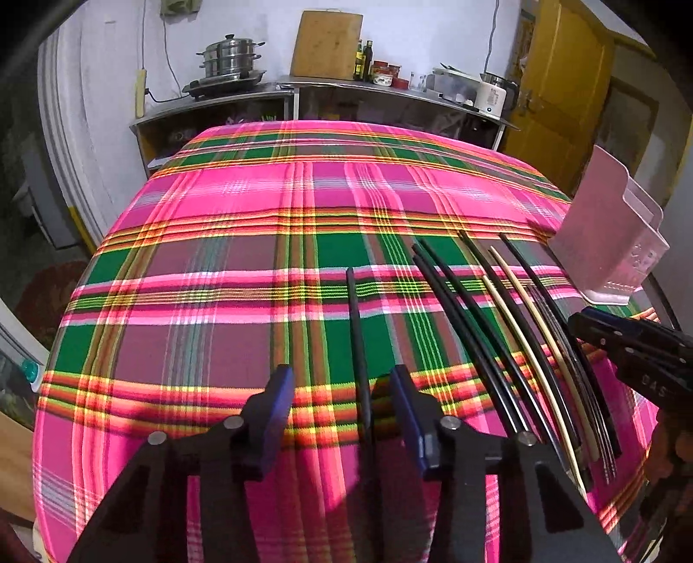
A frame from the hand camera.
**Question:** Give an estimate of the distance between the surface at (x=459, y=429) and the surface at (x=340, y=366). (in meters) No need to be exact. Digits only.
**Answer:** 0.07

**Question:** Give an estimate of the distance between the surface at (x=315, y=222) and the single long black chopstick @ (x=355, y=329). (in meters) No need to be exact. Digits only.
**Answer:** 0.10

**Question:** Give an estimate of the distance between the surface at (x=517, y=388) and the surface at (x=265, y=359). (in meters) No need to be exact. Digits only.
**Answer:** 0.15

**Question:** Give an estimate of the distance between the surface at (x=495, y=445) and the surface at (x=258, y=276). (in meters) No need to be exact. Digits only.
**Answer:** 0.15

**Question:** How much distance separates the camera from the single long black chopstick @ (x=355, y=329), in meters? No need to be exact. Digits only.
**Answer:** 0.14

